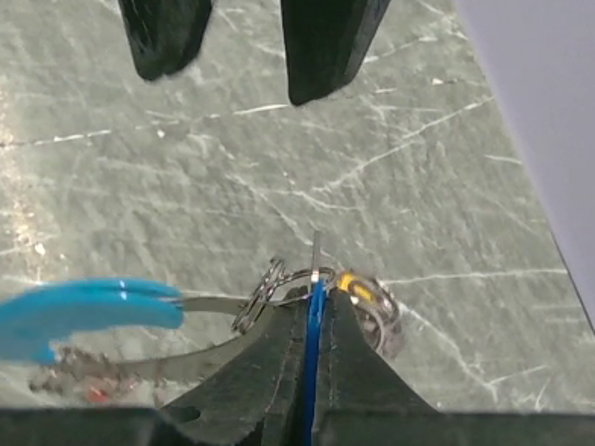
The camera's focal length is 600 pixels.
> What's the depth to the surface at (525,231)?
71.6 cm.
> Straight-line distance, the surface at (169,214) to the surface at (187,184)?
3.4 cm.
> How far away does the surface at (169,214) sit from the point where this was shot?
51.5 cm.
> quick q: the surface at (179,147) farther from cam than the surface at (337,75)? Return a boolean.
True
